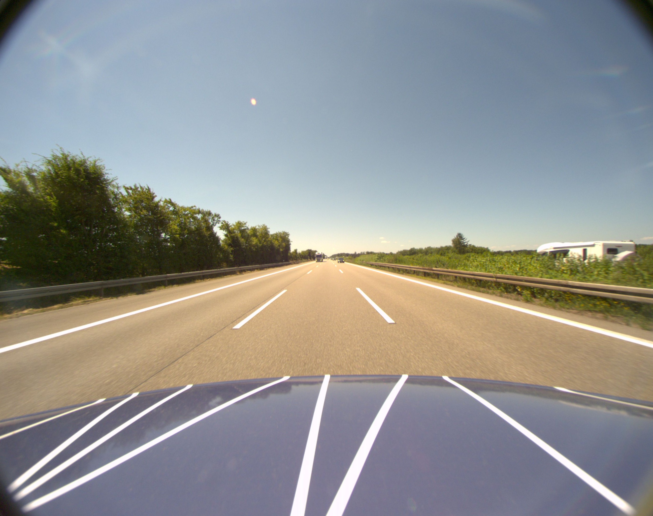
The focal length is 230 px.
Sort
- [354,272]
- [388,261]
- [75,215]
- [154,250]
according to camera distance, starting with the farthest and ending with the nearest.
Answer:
[388,261] > [354,272] > [154,250] > [75,215]

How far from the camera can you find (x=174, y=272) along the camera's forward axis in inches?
728

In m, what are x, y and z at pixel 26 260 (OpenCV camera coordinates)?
(-12.65, 0.02, 9.62)

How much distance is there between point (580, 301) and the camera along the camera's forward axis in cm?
666

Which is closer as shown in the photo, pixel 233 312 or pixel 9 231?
pixel 233 312

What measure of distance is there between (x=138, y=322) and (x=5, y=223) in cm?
896

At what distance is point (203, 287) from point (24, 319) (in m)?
7.53

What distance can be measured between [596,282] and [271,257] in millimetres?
47420

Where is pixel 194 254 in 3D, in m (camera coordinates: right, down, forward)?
(-12.45, -0.53, 21.46)

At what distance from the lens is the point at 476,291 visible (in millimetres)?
10022

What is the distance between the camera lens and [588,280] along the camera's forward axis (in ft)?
21.3

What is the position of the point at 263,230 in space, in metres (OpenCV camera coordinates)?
(-12.54, -5.79, 44.98)

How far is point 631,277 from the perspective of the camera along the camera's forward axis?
5.87 metres

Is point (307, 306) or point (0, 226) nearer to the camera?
point (307, 306)

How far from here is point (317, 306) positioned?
7.84 m

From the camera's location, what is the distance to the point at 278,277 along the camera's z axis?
20.5 m

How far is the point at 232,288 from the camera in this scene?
13285mm

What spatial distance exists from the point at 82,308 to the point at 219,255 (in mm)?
19012

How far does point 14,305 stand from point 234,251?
873 inches

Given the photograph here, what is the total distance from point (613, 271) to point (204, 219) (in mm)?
28287

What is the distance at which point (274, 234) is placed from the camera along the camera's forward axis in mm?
51806

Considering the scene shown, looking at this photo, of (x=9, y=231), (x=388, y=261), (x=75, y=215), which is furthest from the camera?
(x=388, y=261)
